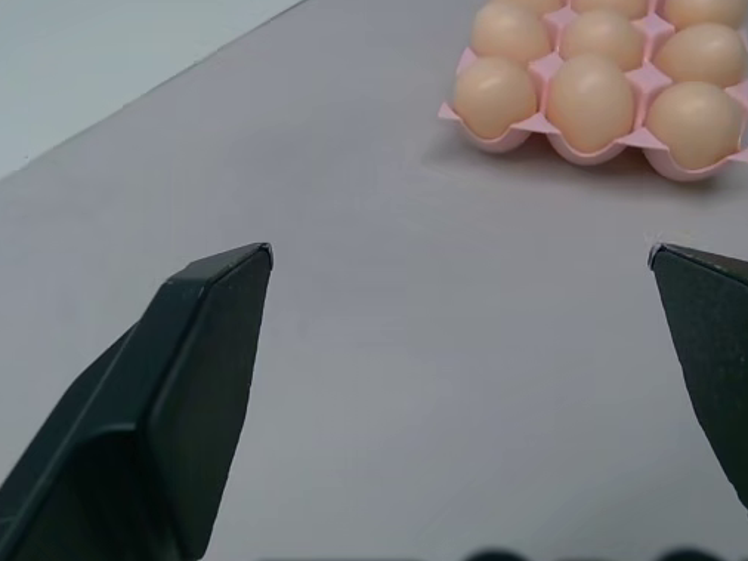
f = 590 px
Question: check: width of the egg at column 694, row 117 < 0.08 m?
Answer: Yes.

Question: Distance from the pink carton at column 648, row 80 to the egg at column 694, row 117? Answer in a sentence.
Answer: The estimated distance from the pink carton at column 648, row 80 to the egg at column 694, row 117 is 0.03 m.

